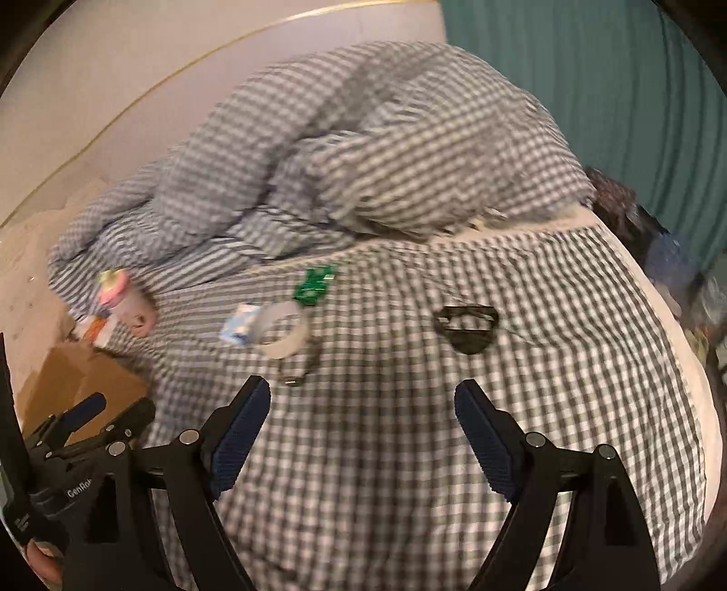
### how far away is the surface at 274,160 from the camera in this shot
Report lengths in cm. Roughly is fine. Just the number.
36

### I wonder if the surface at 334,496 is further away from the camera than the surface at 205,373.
no

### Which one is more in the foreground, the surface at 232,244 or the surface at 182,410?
surface at 182,410

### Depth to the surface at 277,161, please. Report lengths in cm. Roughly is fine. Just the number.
37

